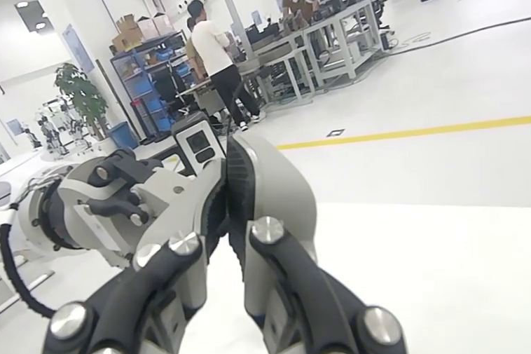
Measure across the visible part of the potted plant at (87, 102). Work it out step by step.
Actual span: about 131.5 cm
Edges: (61, 66), (108, 131)
Span in the image = sqrt((108 - 61)^2 + (131 - 66)^2) = 80 px
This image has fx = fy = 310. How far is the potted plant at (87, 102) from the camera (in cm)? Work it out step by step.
Distance from the camera = focal length * actual span / span in the image = 310 * 131.5 / 80 = 509.6 cm
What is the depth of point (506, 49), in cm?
263.0
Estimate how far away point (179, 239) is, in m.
0.087
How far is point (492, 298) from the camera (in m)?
0.295
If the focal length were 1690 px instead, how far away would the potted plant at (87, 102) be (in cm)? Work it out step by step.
Distance from the camera = focal length * actual span / span in the image = 1690 * 131.5 / 80 = 2777.9 cm
